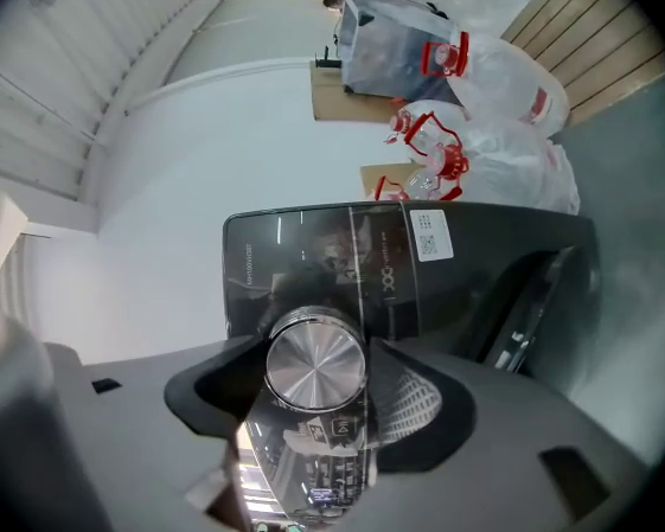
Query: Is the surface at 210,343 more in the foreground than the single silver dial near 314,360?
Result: nope
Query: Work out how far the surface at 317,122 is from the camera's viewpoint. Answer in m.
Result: 0.870 metres
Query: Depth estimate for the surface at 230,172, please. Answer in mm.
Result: 809 millimetres
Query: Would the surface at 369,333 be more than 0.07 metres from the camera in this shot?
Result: yep
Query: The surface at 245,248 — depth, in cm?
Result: 10.6 centimetres
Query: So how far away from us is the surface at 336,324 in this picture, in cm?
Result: 9.3 centimetres
